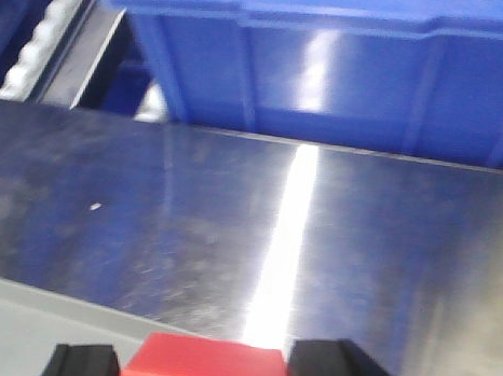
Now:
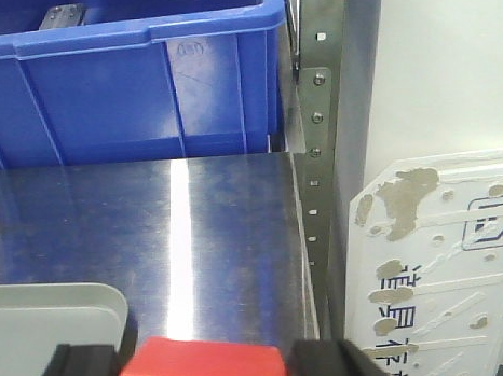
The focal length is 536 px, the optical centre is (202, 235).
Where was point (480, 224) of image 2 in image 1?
out of view
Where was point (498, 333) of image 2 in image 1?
out of view
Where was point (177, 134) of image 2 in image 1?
[414, 133]
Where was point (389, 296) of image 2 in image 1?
out of view
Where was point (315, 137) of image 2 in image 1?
out of view
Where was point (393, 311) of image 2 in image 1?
out of view
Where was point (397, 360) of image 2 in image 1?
out of view
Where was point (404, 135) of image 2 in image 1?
out of view
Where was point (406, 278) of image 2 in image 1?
out of view
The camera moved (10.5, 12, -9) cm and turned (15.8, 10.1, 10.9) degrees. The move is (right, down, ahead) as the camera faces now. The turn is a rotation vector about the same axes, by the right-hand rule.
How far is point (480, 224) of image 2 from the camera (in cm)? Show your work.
Match in image 1: out of view, so can't triangulate
Depth ≈ 83.9 cm
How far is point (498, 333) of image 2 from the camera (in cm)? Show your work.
Match in image 1: out of view, so can't triangulate
Depth ≈ 98.9 cm
